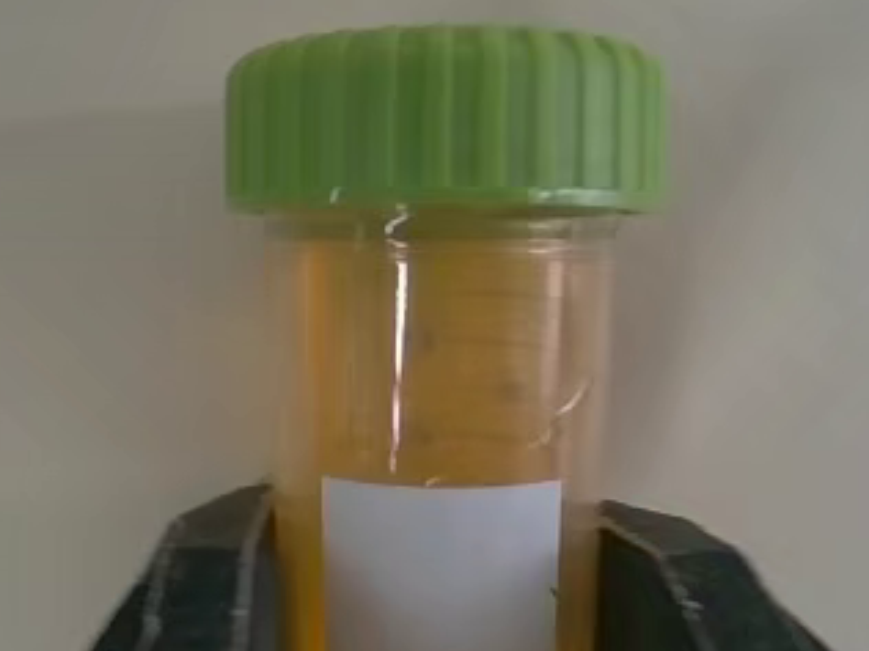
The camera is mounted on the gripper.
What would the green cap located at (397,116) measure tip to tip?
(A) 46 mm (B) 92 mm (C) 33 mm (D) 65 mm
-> (C) 33 mm
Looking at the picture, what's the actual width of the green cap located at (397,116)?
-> 12 mm
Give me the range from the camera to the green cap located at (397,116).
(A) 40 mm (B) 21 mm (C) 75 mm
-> (C) 75 mm
